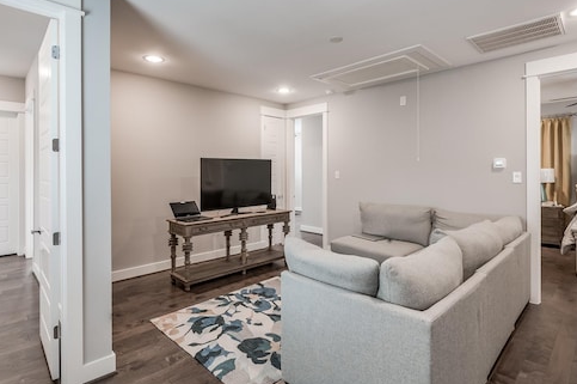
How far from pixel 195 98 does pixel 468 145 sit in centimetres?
360

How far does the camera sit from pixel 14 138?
14.4 ft

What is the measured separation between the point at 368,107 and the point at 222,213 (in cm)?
268

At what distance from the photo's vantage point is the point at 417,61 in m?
3.59

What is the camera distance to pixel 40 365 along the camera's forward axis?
2.06m

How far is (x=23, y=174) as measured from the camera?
4420 mm

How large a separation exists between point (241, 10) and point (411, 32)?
157cm

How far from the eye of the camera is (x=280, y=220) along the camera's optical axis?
467 centimetres

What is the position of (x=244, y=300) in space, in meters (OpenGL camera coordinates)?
(-0.48, -1.12, -3.26)

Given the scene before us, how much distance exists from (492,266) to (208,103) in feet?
13.0

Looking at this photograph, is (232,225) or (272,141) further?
(272,141)

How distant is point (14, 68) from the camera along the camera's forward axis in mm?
3850

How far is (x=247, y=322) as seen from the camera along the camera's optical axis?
2789 mm

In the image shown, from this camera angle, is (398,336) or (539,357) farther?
(539,357)

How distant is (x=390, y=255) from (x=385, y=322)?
216 centimetres

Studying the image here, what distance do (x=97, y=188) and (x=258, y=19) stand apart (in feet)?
6.05

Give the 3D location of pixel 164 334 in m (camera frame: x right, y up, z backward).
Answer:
(-1.05, -1.18, -2.54)

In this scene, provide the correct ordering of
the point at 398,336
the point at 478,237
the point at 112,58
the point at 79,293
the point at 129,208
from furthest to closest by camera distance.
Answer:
the point at 129,208 > the point at 112,58 > the point at 478,237 > the point at 79,293 > the point at 398,336

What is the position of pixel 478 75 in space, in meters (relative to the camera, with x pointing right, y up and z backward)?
(2.13, 1.33, -3.81)

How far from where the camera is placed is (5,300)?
299 centimetres

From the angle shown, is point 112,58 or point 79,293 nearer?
point 79,293

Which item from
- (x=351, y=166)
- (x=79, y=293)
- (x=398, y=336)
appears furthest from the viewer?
(x=351, y=166)

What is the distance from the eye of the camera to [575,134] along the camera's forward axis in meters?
6.39
